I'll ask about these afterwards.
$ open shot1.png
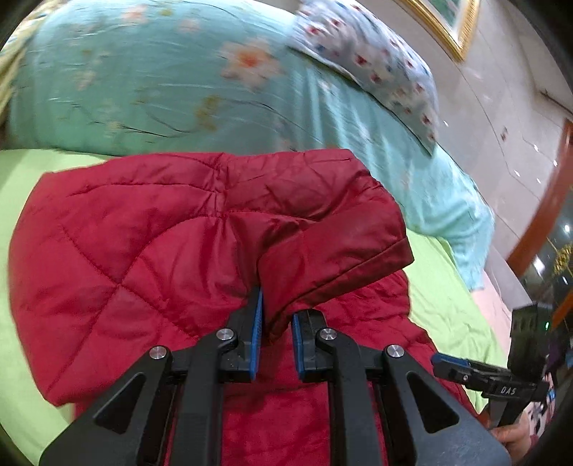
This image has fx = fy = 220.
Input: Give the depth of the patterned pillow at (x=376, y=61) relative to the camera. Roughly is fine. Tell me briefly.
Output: 31 centimeters or so.
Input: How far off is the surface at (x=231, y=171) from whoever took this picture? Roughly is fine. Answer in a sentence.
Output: It's roughly 15 centimeters from the lens.
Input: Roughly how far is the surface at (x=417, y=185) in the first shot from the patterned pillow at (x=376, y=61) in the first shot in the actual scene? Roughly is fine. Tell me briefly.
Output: Approximately 41 centimeters.
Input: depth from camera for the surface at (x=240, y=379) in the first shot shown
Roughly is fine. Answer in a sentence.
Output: The surface at (x=240, y=379) in the first shot shown sits about 6 centimeters away.
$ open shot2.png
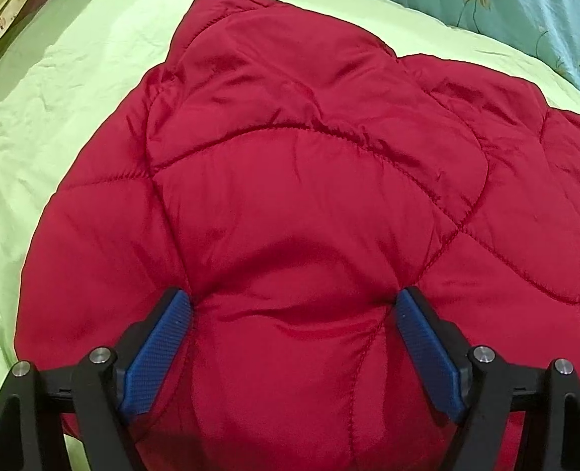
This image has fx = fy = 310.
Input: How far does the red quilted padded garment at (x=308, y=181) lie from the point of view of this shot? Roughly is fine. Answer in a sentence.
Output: I'd say 12 centimeters.
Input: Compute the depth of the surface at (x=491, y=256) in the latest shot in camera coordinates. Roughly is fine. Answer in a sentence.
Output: It's roughly 11 centimeters from the lens.
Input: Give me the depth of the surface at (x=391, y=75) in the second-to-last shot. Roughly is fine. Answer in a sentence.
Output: That's 34 centimeters.
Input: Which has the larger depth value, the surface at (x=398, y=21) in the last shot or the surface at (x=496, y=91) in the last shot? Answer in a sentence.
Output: I'd go with the surface at (x=398, y=21) in the last shot.
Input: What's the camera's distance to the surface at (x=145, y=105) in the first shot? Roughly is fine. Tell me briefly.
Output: Looks like 26 centimeters.
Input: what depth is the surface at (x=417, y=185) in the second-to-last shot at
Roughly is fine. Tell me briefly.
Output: 58 centimeters or so.
